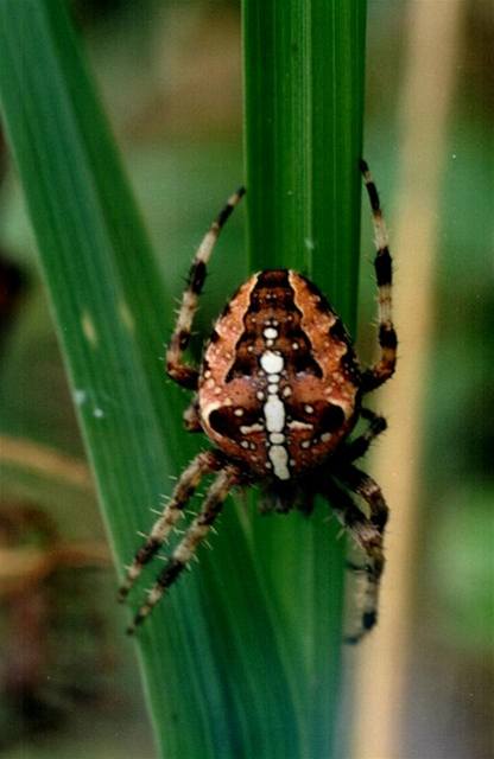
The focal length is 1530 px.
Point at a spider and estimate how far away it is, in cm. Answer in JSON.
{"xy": [276, 410], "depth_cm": 9.2}
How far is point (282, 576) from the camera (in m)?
0.095
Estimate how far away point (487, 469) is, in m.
0.125
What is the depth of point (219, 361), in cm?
9.2
